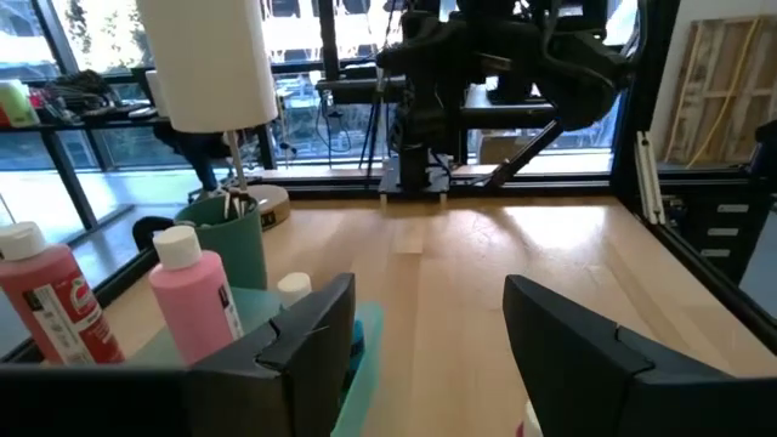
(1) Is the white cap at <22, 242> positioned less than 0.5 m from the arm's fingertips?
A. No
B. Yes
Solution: B
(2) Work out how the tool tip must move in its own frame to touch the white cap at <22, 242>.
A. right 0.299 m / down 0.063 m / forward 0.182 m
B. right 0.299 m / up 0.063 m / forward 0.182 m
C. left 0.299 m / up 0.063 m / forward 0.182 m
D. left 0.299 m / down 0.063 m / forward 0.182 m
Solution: D
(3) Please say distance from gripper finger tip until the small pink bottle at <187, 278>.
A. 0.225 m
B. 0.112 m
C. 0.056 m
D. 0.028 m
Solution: A
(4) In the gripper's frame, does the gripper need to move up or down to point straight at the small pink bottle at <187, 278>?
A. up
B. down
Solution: B
